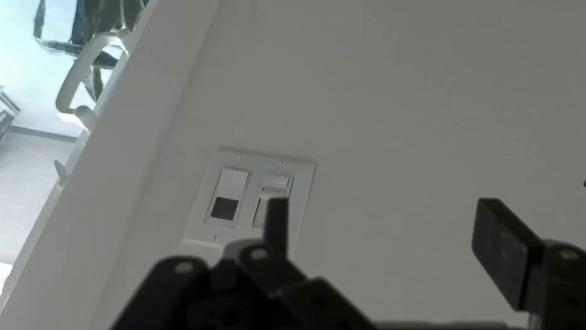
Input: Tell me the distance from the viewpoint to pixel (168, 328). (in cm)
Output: 9.2 centimetres
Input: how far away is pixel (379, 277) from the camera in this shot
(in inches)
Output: 16.8 inches
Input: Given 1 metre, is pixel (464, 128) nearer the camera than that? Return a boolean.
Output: true
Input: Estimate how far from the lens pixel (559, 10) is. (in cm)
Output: 59.7 centimetres
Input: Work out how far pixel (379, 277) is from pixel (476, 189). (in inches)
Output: 5.6 inches
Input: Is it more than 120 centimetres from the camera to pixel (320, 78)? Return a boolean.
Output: false
